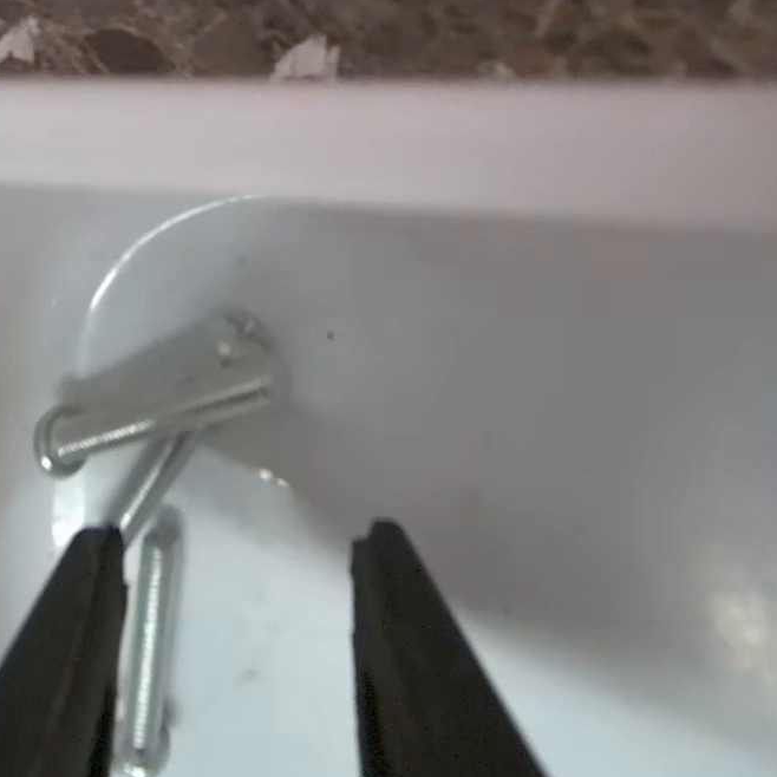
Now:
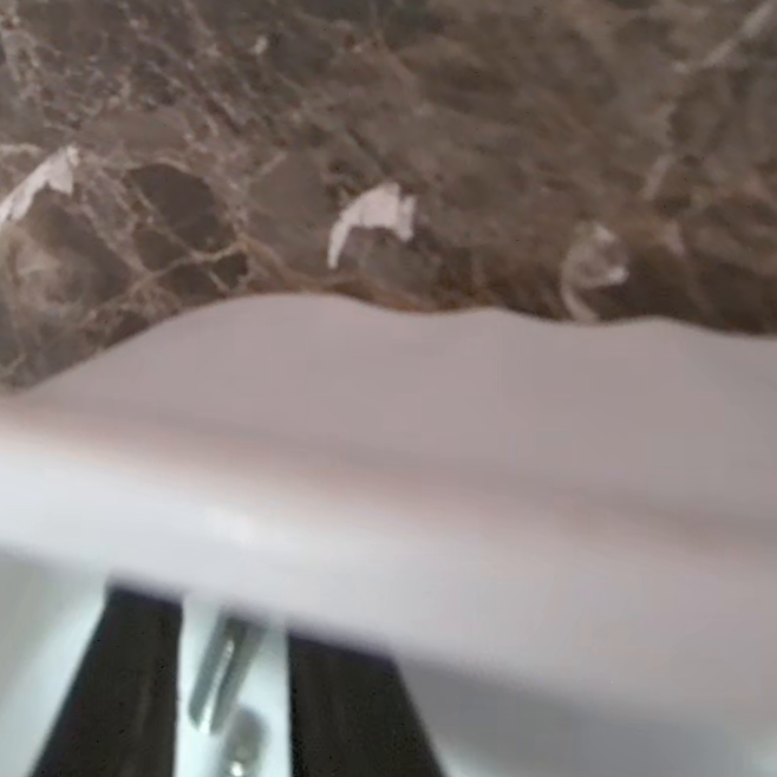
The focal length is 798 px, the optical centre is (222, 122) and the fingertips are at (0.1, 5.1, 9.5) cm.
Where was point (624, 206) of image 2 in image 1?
[519, 44]
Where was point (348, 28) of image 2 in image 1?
out of view
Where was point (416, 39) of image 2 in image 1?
out of view
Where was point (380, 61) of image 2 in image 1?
out of view
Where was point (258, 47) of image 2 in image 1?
out of view
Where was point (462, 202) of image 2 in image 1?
[380, 48]
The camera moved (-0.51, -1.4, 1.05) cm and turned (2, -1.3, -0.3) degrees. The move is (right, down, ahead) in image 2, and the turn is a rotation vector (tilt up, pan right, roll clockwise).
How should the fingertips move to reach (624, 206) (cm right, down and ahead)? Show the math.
Match in image 1: (519, 44)
Lens distortion: small, but non-square pixels can throw off triangulation
Depth ≈ 8.8 cm
Right of the camera = (x − centre x) × depth ÷ focal length = (624 − 222) × 8.8 ÷ 798 = 4.4 cm
Down from the camera = (y − centre y) × depth ÷ focal length = (206 − 122) × 8.8 ÷ 798 = 0.9 cm
From the fingertips = (right, down, depth) − fingertips = (4.4, 0.9, 8.8) − (0.1, 5.1, 9.5) = (4.3, -4.2, -0.7) cm
Is that point where the fingertips would close? no
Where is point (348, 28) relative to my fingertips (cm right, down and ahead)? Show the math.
Match in image 1: out of view, so can't triangulate
Depth ≈ 9.7 cm
Right of the camera = (x − centre x) × depth ÷ focal length = (348 − 222) × 9.7 ÷ 798 = 1.5 cm
Down from the camera = (y − centre y) × depth ÷ focal length = (28 − 122) × 9.7 ÷ 798 = -1.1 cm
From the fingertips = (right, down, depth) − fingertips = (1.5, -1.1, 9.7) − (0.1, 5.1, 9.5) = (1.4, -6.2, 0.2) cm
Is that point where the fingertips would close? no
